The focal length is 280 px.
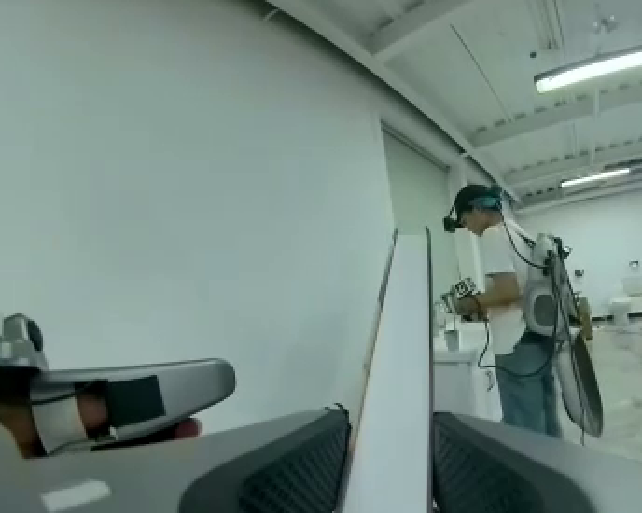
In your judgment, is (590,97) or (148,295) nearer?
(148,295)

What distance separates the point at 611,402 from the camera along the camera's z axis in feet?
4.245

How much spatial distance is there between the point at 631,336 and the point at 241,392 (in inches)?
189.02

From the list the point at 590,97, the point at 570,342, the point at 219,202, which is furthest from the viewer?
the point at 590,97

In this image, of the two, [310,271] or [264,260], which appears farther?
[310,271]

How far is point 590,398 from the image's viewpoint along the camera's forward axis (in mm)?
638

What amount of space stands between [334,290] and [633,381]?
2.793 m

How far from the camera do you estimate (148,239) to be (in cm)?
93.4

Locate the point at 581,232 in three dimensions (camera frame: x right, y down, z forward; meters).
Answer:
(4.189, -0.501, 3.411)

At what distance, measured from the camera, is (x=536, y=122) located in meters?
2.387

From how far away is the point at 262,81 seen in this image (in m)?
1.366

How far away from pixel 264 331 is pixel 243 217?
460 mm

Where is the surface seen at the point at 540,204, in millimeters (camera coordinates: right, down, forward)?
(3628, -979, 3852)

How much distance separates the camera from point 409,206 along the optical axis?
7.970ft

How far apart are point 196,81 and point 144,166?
0.467 metres

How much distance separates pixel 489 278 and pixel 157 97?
144.7 centimetres

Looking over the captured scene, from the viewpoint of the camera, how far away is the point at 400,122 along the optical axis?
229.8cm

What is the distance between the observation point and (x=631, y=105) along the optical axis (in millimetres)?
1600

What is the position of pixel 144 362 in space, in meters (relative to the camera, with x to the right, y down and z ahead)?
(-0.570, 0.317, 0.837)

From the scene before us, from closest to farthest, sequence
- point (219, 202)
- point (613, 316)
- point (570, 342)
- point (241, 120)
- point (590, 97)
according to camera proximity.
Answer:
point (570, 342) → point (219, 202) → point (241, 120) → point (590, 97) → point (613, 316)

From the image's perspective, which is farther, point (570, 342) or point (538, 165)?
point (538, 165)

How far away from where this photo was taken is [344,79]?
1.832 metres

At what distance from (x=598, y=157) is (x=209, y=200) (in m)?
4.861
